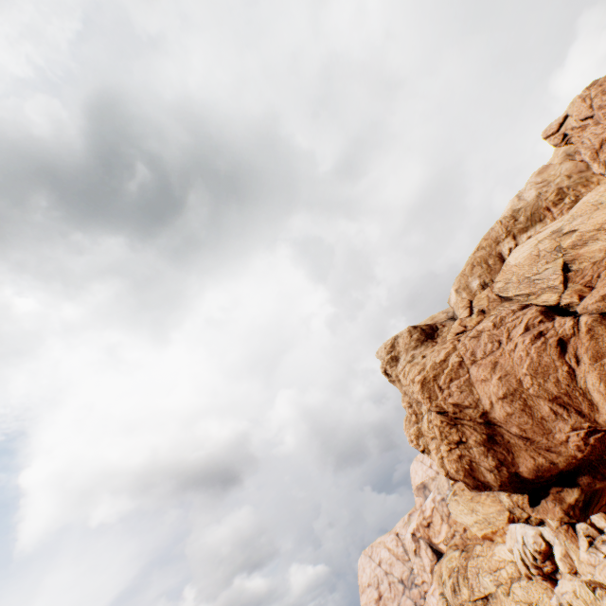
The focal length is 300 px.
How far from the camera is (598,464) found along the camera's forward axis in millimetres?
21094

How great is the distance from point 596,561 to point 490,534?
91.7ft

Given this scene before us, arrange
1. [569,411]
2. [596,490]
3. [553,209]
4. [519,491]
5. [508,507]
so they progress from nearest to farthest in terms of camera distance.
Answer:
[569,411], [596,490], [519,491], [553,209], [508,507]

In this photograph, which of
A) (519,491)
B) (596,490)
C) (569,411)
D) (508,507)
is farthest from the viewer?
(508,507)

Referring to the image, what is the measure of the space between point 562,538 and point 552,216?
49.5 meters

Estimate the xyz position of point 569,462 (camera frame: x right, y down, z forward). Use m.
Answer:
(18.76, 11.23, 21.33)

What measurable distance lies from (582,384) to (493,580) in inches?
2731

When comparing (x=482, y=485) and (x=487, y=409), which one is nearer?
(x=487, y=409)

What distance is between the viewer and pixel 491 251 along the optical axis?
34594 millimetres

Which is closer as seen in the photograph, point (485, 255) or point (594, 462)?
point (594, 462)

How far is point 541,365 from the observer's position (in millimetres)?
21531

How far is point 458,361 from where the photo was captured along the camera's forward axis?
27.5 m

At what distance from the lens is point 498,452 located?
975 inches

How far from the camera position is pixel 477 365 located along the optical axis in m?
26.0

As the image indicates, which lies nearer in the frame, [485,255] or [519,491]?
[519,491]

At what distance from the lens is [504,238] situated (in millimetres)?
34062

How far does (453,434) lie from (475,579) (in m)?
64.7

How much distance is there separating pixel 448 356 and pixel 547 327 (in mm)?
8156

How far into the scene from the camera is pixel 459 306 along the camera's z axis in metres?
37.8

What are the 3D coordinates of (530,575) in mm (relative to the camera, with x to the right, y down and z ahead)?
(42064, 50284, 55969)

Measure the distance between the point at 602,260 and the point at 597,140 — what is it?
1105 centimetres

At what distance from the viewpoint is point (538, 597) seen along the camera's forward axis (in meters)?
54.4

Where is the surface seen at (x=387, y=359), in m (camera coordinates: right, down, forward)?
(12.03, 8.00, 43.00)
